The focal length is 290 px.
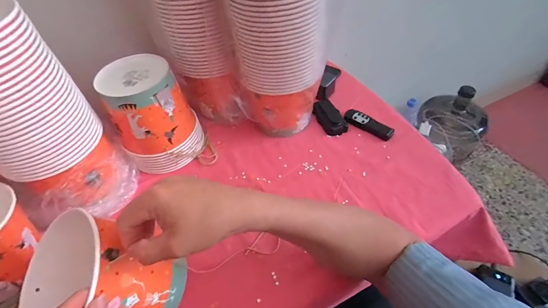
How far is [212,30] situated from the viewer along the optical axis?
500 mm

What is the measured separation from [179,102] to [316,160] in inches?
11.83

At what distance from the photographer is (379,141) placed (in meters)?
0.631

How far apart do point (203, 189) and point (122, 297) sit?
0.523 feet

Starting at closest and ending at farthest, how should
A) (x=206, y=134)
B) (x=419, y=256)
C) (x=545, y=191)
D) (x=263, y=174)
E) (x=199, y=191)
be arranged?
(x=199, y=191) < (x=419, y=256) < (x=263, y=174) < (x=206, y=134) < (x=545, y=191)

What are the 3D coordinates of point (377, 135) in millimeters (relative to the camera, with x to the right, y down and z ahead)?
(231, -41, 640)

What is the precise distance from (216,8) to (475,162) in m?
1.695

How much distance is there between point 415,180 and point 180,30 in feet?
1.689

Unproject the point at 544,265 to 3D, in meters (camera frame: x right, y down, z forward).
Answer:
(0.677, 0.280, 0.714)

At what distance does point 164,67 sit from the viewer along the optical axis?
529 mm

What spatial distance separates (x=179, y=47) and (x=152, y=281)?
40.6cm

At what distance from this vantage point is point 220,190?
0.294 metres

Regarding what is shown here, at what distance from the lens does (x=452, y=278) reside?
1.038ft

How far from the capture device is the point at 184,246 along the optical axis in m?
0.274

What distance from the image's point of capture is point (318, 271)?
1.567ft

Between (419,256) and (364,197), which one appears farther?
(364,197)

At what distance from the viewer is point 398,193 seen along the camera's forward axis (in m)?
0.537

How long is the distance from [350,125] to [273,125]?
0.176 meters

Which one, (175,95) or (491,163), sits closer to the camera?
(175,95)

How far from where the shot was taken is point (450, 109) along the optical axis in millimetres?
1310

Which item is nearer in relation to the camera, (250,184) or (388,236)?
(388,236)

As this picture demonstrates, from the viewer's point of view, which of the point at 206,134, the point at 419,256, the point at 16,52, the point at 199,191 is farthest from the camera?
the point at 206,134

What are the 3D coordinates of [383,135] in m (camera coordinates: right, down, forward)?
(0.242, -0.041, 0.632)
